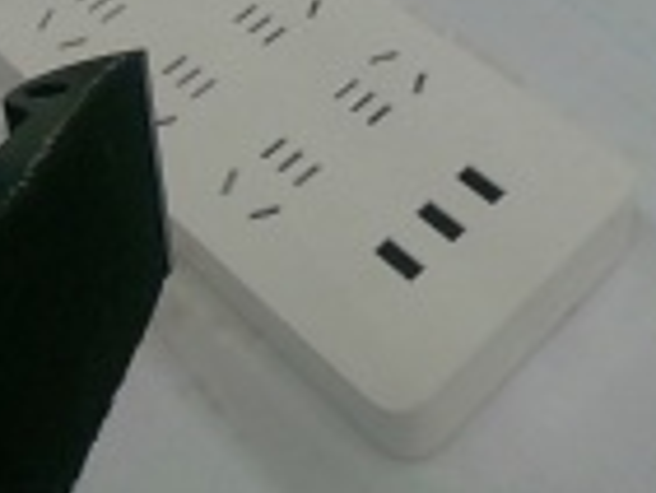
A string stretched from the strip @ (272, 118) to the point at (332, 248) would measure 4.4 cm.
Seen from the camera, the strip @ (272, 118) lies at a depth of 26.2 cm.
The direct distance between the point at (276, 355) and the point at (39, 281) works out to 17.4 cm.
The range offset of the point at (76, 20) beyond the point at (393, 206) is 4.9 cm.
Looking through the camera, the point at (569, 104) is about 28.5 cm away.
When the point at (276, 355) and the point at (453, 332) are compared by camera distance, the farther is the point at (276, 355).
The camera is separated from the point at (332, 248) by 23.9 cm.
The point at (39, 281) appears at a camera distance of 8.8 cm.
